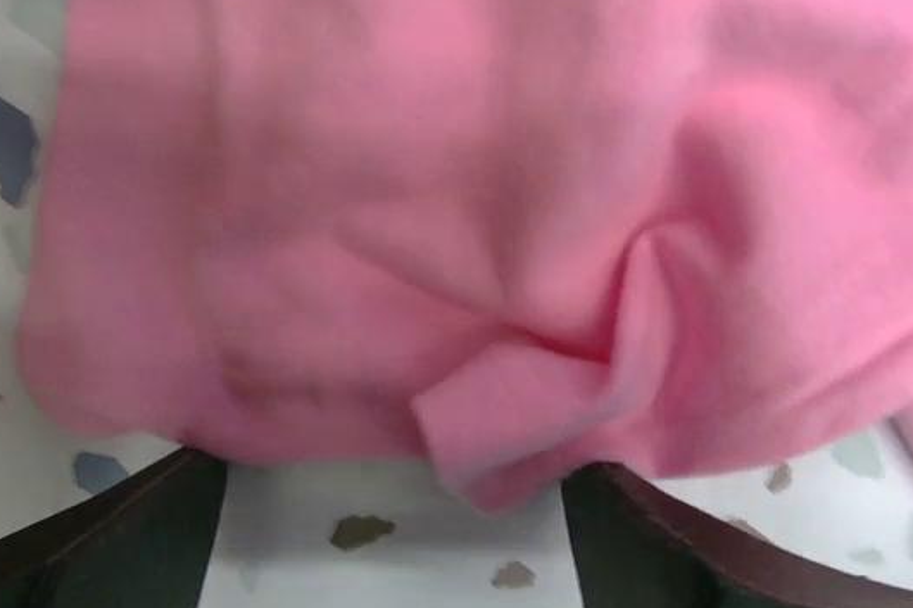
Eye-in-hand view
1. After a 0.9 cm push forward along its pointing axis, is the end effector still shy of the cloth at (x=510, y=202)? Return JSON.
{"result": true}
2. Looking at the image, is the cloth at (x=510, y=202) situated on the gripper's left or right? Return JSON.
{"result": "right"}
